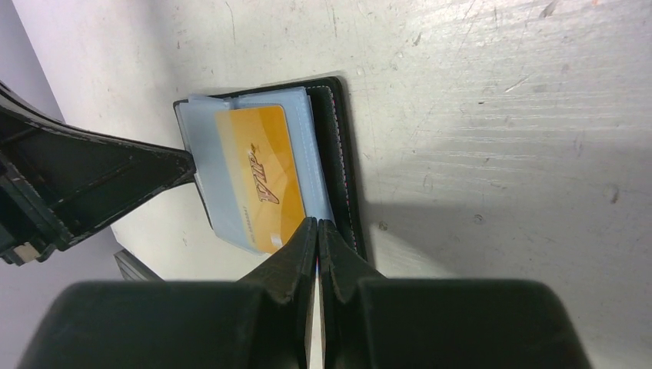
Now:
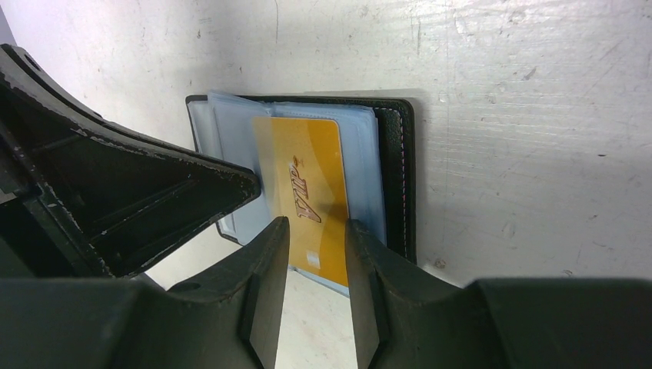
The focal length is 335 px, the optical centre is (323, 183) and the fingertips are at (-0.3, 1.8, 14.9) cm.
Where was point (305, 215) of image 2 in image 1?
[265, 199]
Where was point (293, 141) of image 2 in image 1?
[249, 130]
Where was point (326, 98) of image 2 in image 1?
[274, 86]
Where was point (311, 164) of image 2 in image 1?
[265, 149]
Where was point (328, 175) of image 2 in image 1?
[280, 157]
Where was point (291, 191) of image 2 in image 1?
[252, 177]
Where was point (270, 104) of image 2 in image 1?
[234, 99]
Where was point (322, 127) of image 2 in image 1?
[271, 113]
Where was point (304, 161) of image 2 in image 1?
[259, 147]
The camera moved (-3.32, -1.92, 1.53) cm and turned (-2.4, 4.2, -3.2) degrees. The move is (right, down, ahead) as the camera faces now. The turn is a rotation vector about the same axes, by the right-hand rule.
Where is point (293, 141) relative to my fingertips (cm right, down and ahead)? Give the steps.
Same point in image 1: (249, 130)
Lens distortion: small
With the camera's turn undone = (249, 130) rotated by (2.4, -4.2, 3.2) degrees = (226, 109)
Shift in x = 226 − 293 = -67 px
Pixels from centre = 226 − 323 = -97 px
Depth = (focal length × move right − pixels from centre × move ahead) ÷ shift = (335 × (-3.32) − (-97) × 1.53) ÷ (-67) = (-1112.2 − (-148.41)) ÷ (-67) = -963.79 ÷ (-67) = 14.4 cm
Right of the camera = (x − centre x) × depth ÷ focal length = (293 − 323) × 14.4 ÷ 335 = -1.3 cm
Down from the camera = (y − centre y) × depth ÷ focal length = (141 − 183) × 14.4 ÷ 335 = -1.8 cm
Offset = (right, down, depth) − fingertips = (-1.3, -1.8, 14.4) − (-0.3, 1.8, 14.9) = (-1.0, -3.6, -0.5) cm
Between the fingers? no
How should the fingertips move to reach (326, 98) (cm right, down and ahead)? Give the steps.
Same point in image 1: (274, 86)
Lens distortion: small
With the camera's turn undone = (274, 86) rotated by (2.4, -4.2, 3.2) degrees = (254, 66)
Shift in x = 254 − 326 = -72 px
Pixels from centre = 254 − 323 = -69 px
Depth = (focal length × move right − pixels from centre × move ahead) ÷ shift = (335 × (-3.32) − (-69) × 1.53) ÷ (-72) = (-1112.2 − (-105.57)) ÷ (-72) = -1006.63 ÷ (-72) = 14.0 cm
Right of the camera = (x − centre x) × depth ÷ focal length = (326 − 323) × 14.0 ÷ 335 = 0.1 cm
Down from the camera = (y − centre y) × depth ÷ focal length = (98 − 183) × 14.0 ÷ 335 = -3.6 cm
Offset = (right, down, depth) − fingertips = (0.1, -3.6, 14.0) − (-0.3, 1.8, 14.9) = (0.4, -5.4, -0.9) cm
Between the fingers? no
